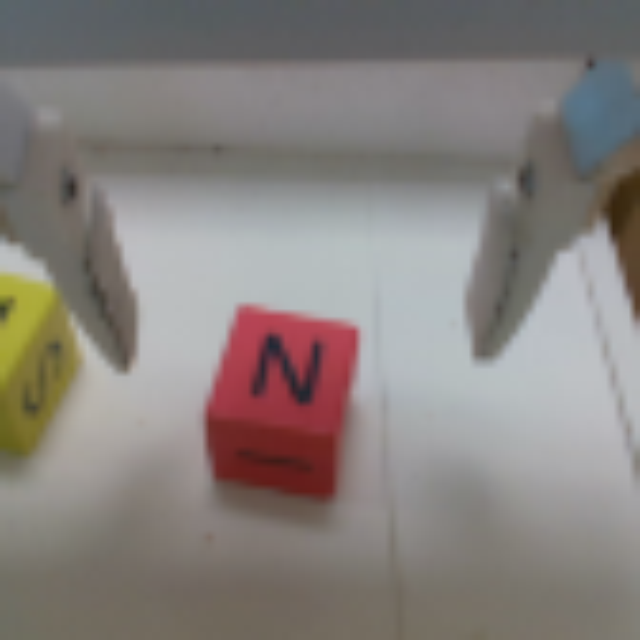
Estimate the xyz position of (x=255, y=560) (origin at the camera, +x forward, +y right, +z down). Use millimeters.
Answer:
(215, -19, 64)

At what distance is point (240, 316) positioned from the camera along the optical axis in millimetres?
218

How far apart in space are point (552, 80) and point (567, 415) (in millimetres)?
121

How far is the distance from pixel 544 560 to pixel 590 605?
0.016 m

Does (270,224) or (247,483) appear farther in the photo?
(270,224)

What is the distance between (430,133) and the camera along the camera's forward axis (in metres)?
0.303

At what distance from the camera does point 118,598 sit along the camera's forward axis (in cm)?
20.7

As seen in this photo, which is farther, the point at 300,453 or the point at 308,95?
the point at 308,95

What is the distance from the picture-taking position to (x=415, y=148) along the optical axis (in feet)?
1.012

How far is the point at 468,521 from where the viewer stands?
22.5 cm

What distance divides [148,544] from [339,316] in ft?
0.309

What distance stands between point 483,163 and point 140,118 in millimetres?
131

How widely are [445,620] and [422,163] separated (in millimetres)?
171

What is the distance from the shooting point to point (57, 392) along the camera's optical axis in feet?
0.757

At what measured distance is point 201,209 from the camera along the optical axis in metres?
0.287

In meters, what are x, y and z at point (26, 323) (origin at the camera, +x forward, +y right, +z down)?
(0.209, -0.078, 0.001)

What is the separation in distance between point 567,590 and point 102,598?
12.2 centimetres

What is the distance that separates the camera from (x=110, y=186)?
11.42 inches

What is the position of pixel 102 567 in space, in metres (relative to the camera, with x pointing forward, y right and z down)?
(0.211, -0.059, 0.065)

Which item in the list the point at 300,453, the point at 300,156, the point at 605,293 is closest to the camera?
the point at 300,453

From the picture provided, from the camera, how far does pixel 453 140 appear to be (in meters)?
0.306

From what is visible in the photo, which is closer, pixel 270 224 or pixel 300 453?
pixel 300 453

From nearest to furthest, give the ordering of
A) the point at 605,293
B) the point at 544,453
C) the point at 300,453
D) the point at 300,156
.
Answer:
the point at 300,453 → the point at 544,453 → the point at 605,293 → the point at 300,156
